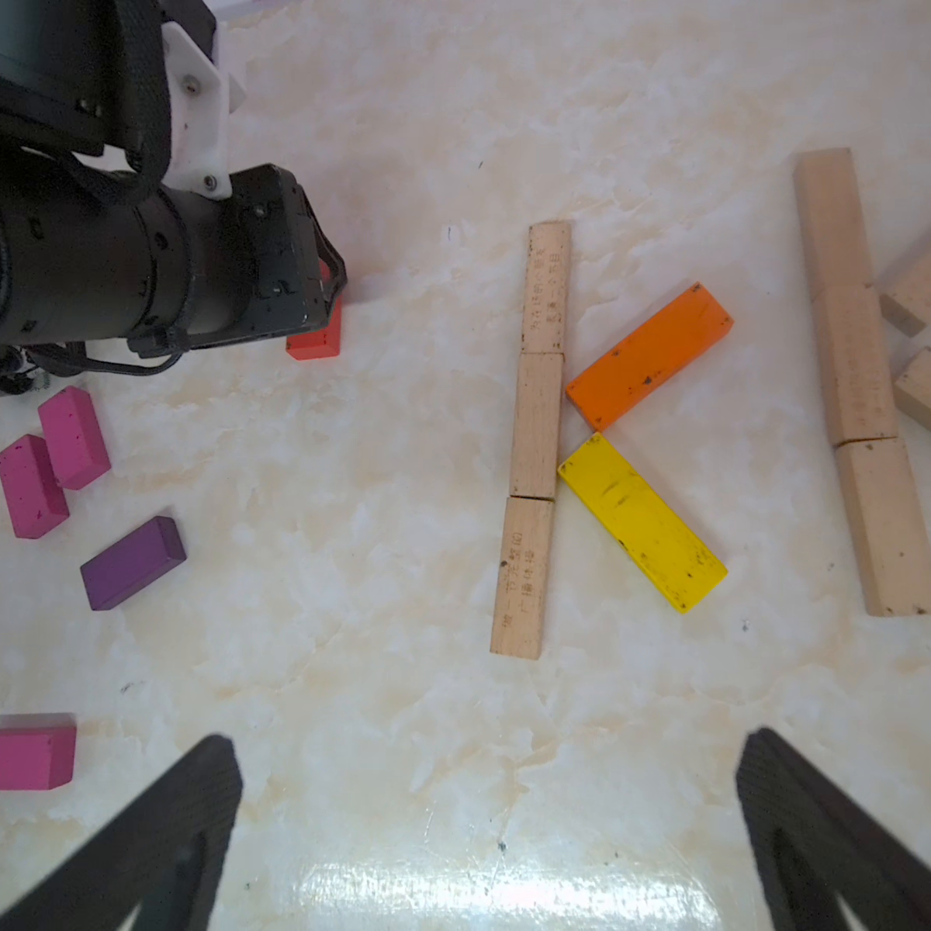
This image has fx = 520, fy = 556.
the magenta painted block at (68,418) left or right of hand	left
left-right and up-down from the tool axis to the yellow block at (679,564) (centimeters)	right 9.6 and down 6.6
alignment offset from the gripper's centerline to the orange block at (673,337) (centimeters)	right 10.2 and up 2.1
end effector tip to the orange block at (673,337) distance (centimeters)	24.0
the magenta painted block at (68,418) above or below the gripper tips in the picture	above
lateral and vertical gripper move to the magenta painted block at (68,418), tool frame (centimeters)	left 27.7 and down 4.1
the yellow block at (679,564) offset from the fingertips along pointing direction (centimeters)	14.7
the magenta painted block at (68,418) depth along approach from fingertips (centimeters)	26.1
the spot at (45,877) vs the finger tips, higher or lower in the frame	lower
